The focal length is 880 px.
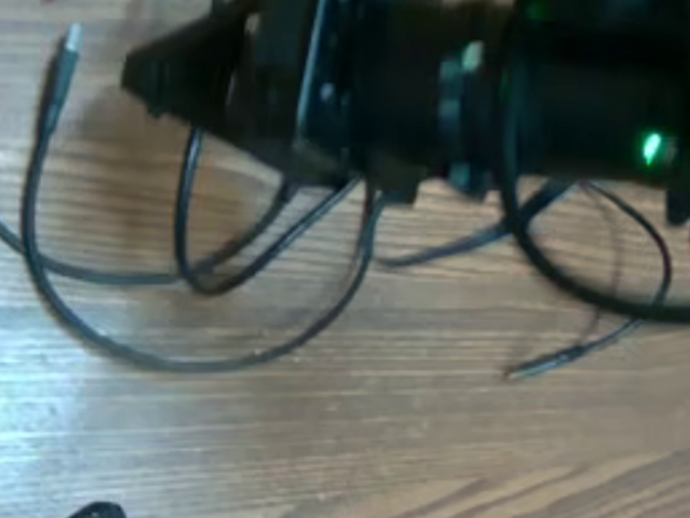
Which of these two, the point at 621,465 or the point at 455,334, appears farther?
the point at 621,465

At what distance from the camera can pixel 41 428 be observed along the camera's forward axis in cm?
36.2

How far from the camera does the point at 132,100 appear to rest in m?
0.412

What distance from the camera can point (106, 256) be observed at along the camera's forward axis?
0.390 meters

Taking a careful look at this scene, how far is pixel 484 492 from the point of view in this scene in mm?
456

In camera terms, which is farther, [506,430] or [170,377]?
[506,430]

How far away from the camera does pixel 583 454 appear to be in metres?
0.495

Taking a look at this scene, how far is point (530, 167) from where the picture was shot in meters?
0.258

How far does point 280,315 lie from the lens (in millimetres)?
423

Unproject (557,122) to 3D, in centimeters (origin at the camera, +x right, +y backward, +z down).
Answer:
(6.1, -24.4, -3.9)

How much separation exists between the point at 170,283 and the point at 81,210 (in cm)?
4.9

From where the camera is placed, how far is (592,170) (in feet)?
0.810

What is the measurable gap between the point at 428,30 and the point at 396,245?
21.1 centimetres

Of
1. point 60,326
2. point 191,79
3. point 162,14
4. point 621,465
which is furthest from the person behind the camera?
point 621,465

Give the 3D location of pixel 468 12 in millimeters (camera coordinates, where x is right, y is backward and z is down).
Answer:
(38, -260, -75)

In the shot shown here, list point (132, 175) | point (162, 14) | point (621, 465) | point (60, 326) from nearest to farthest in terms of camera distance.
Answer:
point (60, 326)
point (132, 175)
point (162, 14)
point (621, 465)

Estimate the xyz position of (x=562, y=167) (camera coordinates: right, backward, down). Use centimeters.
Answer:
(6.4, -25.3, -2.7)

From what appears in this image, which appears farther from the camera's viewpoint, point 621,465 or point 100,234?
point 621,465

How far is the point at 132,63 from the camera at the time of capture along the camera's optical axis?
1.090 feet

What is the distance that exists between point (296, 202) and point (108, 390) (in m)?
0.129

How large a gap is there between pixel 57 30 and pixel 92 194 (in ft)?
0.254

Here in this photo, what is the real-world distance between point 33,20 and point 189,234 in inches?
4.58

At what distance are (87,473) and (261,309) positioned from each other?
0.345ft
